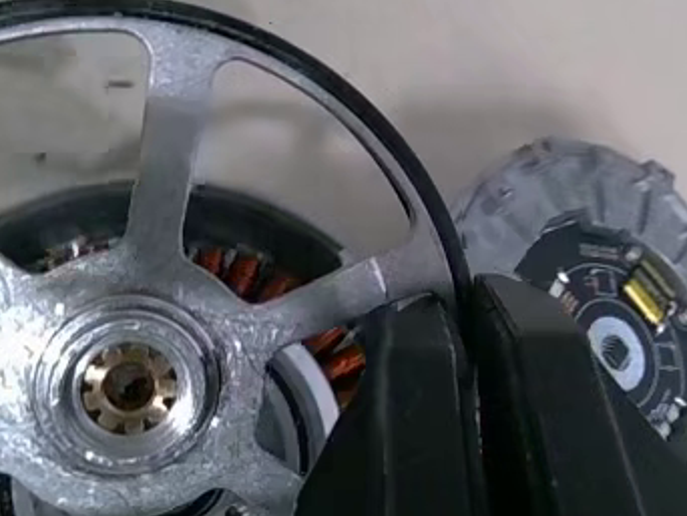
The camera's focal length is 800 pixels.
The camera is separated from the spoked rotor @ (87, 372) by three inches.
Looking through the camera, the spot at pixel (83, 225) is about four inches away.
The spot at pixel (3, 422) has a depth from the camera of three inches.
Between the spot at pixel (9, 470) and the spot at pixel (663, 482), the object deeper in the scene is the spot at pixel (9, 470).
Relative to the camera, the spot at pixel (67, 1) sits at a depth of four inches.
